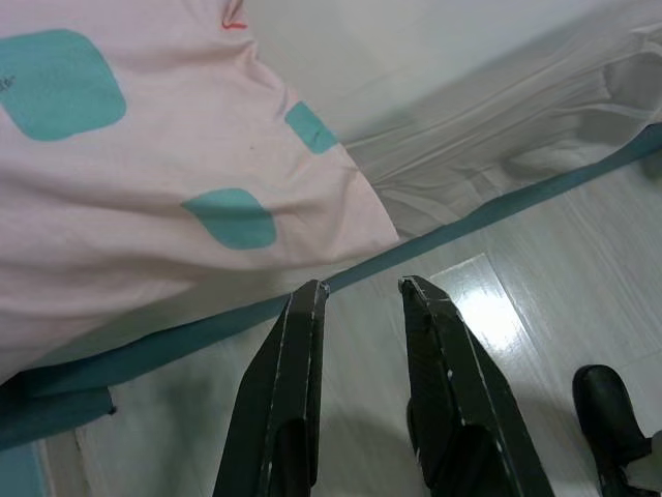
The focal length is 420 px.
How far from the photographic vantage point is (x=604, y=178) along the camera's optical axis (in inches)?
27.53

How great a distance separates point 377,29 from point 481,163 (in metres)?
0.17

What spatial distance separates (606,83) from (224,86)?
30.5cm

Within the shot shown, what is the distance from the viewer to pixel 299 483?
68 millimetres

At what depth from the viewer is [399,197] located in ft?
1.23

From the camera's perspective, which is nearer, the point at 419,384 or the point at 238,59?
the point at 419,384

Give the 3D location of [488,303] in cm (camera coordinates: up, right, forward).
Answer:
(-9.6, 24.7, 66.6)

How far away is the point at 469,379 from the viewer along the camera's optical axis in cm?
7.3

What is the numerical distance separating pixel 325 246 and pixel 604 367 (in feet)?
1.94

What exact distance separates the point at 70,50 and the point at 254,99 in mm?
85

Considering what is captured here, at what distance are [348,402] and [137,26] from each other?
1.922 feet

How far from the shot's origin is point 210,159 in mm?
201

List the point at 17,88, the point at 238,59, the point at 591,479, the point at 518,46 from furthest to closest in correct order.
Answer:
the point at 591,479 > the point at 518,46 > the point at 238,59 > the point at 17,88

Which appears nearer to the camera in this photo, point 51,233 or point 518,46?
point 51,233

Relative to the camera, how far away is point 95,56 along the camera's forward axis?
0.638 feet

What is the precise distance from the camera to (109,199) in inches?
7.54

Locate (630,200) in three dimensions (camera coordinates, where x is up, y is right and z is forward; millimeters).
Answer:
(71, 487, 685)

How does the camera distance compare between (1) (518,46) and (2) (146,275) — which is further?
(1) (518,46)

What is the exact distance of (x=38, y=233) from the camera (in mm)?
194

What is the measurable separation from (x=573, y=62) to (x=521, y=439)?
31.8 cm

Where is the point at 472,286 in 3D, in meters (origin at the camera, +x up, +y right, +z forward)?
(-0.069, 0.223, 0.675)

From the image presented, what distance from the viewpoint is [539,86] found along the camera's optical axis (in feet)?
1.01

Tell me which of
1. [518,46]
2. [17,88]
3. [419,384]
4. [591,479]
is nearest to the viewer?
[419,384]
